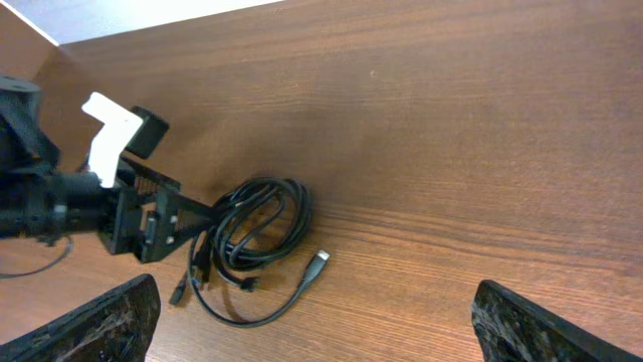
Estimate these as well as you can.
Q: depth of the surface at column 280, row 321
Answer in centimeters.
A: 32.6 centimeters.
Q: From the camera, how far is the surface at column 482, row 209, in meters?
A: 0.308 meters.
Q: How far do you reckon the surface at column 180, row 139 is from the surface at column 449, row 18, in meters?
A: 0.428 meters.
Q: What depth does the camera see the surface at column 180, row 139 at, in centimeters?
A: 51.3 centimeters.
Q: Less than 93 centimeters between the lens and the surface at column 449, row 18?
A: Yes.
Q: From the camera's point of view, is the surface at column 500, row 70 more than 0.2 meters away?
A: Yes.
